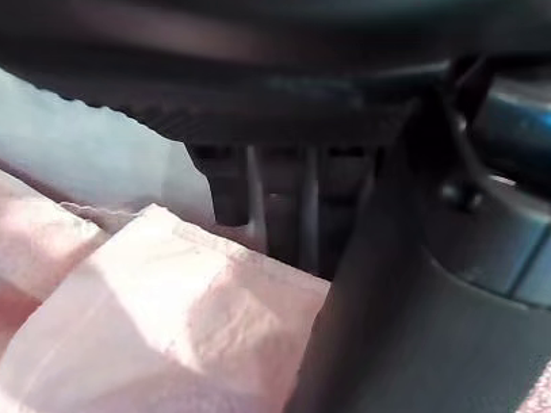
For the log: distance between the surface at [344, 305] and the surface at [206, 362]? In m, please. 0.053 metres
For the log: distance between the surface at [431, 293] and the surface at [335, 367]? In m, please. 0.025 metres
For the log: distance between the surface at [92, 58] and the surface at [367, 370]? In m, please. 0.058 metres
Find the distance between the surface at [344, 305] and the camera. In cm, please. 6.6 centimetres
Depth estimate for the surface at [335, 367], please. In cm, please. 6.6 centimetres
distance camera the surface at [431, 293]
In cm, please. 5.1 centimetres
